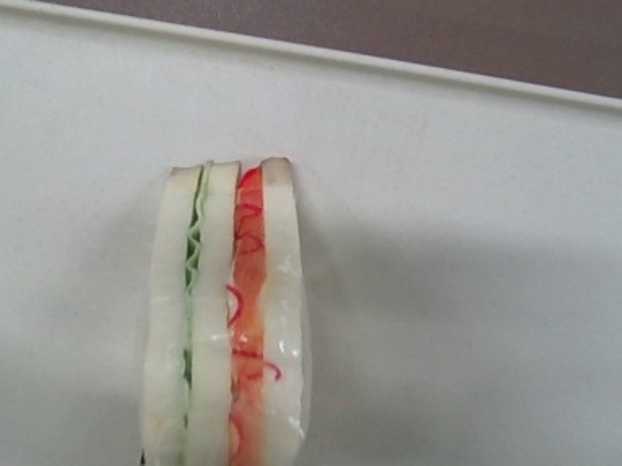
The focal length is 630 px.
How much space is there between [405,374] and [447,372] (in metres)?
0.02

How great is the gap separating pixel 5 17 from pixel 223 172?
0.312ft

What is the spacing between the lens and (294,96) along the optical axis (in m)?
0.24

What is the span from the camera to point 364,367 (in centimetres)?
26.3

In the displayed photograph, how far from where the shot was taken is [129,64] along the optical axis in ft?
0.78

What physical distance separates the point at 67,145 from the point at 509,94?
0.17 m

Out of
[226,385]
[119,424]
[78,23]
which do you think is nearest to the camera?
[226,385]

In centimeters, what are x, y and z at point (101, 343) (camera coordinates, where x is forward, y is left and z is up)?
(25.5, 8.6, -4.5)

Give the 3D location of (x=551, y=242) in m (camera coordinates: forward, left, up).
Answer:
(0.257, -0.098, -0.004)

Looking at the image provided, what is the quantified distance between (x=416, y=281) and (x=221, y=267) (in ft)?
0.31

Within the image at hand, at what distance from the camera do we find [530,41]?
24.3 cm

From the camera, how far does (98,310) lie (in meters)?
0.25

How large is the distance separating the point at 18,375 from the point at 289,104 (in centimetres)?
15.6

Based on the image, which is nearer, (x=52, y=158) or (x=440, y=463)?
(x=52, y=158)

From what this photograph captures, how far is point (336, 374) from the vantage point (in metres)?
0.26

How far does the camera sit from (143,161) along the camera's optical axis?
243 mm

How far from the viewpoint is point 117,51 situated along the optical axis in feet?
0.77

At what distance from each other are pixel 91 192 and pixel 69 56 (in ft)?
0.16

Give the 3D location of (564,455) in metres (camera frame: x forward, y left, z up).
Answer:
(0.275, -0.114, -0.100)

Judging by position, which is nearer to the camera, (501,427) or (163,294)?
(163,294)

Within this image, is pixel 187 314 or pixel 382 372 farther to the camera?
pixel 382 372

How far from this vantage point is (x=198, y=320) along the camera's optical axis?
0.605 feet

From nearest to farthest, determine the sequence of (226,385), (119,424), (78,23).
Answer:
(226,385) < (78,23) < (119,424)
